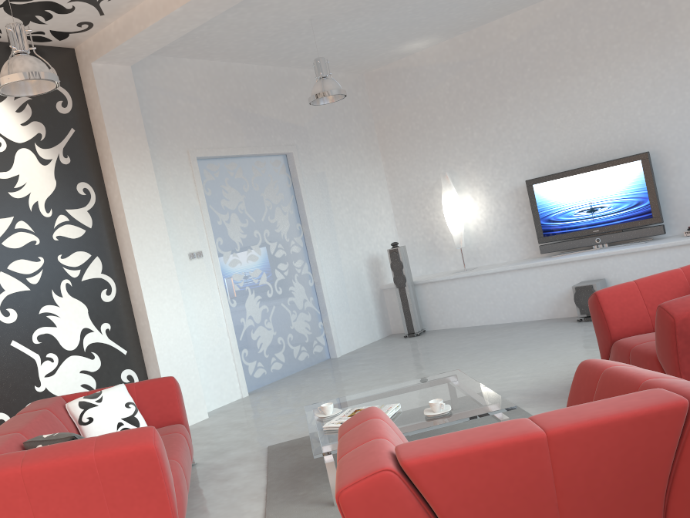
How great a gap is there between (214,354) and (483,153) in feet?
13.5

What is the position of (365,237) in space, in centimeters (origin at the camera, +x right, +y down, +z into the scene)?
(27, -28, 885)

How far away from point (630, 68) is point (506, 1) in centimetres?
150

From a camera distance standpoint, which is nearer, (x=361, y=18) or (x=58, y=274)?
(x=58, y=274)

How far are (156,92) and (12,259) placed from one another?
2.22 metres

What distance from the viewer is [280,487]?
157 inches

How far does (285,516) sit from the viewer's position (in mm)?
3521

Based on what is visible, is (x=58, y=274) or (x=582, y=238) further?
(x=582, y=238)

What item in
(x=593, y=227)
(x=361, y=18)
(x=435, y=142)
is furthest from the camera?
(x=435, y=142)

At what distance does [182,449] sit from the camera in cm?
393

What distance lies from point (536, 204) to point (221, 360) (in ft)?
13.0

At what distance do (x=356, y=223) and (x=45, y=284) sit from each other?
4175 mm

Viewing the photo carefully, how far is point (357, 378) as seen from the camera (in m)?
6.65

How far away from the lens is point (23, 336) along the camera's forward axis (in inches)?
210

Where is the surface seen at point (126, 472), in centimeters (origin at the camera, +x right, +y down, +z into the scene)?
(-98, 95, 305)

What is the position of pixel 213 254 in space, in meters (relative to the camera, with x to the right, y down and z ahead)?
(-1.32, -0.04, 6.86)

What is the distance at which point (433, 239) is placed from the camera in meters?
9.07

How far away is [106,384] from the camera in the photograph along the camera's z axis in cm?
579

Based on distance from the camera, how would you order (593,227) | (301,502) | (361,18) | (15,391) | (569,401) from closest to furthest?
(569,401) → (301,502) → (15,391) → (361,18) → (593,227)

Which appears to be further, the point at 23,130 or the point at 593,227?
the point at 593,227

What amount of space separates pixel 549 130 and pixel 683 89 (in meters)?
1.45

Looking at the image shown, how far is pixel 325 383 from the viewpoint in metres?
6.72

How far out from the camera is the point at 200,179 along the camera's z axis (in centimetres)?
688
